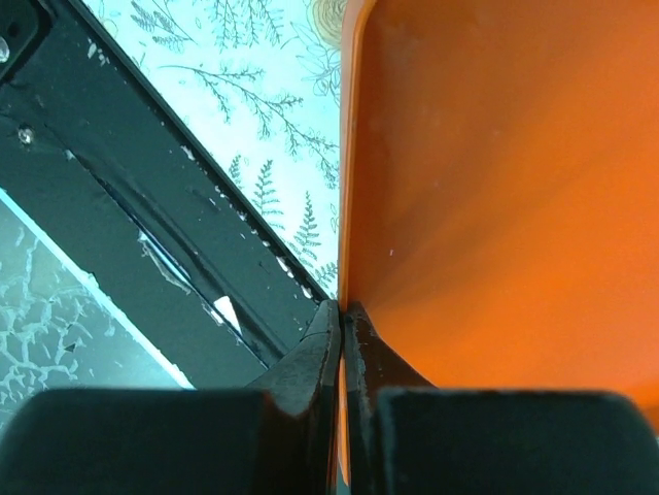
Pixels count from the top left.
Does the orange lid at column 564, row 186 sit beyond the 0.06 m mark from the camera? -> Yes
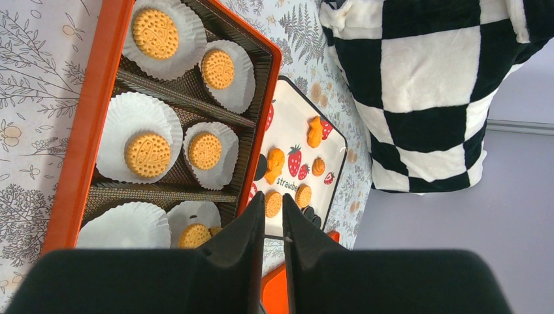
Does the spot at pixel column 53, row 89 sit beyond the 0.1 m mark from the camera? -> Yes
